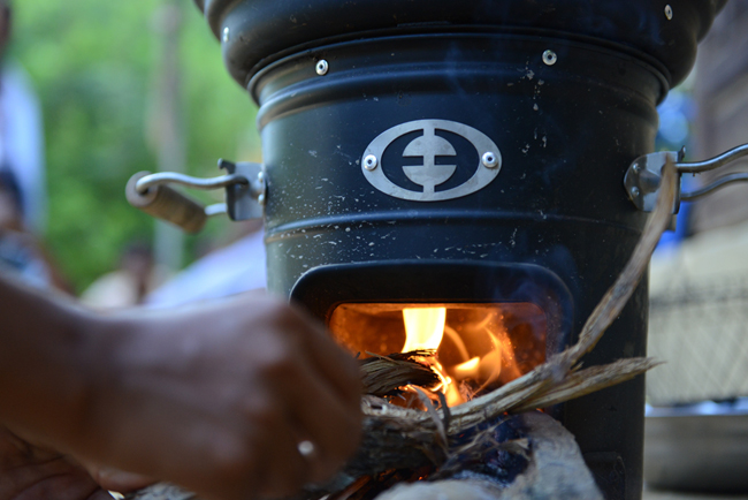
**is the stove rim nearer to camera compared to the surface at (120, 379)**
no

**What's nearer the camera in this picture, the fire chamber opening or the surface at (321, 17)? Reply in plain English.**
Of the fire chamber opening and the surface at (321, 17), the one in front from the camera's view is the surface at (321, 17).

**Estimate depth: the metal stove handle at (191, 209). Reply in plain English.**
The z-distance from the camera to the metal stove handle at (191, 209) is 60.3 cm.

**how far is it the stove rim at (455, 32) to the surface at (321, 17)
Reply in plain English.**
Straight-line distance, the stove rim at (455, 32) to the surface at (321, 17): 6.5 cm.

